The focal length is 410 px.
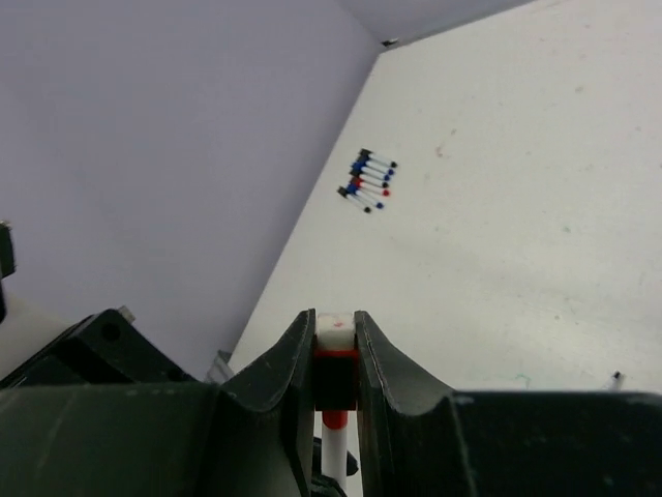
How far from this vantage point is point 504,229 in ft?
1.431

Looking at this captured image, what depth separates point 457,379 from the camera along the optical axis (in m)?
0.406

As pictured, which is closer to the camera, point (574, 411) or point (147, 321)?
point (574, 411)

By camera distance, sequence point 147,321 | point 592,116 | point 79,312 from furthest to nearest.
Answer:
point 147,321 → point 79,312 → point 592,116

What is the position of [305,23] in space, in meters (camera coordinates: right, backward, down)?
(-0.065, -0.779, -0.446)

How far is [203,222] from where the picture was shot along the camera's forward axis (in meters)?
0.751

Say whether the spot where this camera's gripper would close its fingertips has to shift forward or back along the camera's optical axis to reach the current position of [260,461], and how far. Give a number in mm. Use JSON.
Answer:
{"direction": "back", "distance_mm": 98}

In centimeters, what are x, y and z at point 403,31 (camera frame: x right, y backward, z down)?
(12.7, -79.1, -43.7)

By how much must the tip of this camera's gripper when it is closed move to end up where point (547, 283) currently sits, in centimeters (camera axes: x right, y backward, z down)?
(19.5, -22.7, 0.8)

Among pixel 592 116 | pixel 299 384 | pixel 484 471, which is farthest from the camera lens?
pixel 592 116

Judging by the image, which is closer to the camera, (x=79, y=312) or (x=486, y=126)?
(x=486, y=126)

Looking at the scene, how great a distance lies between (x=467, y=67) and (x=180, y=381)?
1.969 ft

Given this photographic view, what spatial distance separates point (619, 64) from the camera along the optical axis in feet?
1.353

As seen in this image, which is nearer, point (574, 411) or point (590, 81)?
point (574, 411)

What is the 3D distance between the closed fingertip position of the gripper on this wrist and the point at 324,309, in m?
0.480

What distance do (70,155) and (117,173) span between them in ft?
0.223

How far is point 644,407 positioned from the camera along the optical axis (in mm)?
34

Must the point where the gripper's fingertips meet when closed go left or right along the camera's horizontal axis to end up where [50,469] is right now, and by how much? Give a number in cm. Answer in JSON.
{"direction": "left", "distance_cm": 2.0}

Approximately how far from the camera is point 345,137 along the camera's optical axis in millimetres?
801

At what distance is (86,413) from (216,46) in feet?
2.604

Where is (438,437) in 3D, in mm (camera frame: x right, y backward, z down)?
(9, -38, 17)

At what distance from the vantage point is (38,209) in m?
0.615

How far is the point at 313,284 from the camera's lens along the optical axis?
0.674 metres

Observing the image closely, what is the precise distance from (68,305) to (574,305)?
721 mm

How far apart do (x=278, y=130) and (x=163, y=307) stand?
1.303 ft

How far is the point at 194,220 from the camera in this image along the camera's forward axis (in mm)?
743

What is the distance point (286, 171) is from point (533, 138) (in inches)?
19.21
